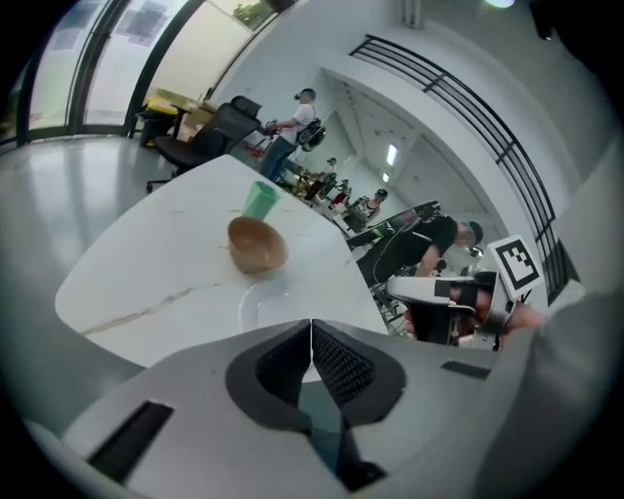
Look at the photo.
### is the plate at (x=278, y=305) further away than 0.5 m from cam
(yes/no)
no

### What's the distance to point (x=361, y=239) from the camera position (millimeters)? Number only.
1212

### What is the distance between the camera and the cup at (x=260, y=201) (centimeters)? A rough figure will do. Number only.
28

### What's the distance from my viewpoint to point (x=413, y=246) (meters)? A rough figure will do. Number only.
0.95

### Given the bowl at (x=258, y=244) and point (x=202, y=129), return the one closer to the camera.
bowl at (x=258, y=244)

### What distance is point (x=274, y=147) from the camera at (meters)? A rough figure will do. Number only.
1.75

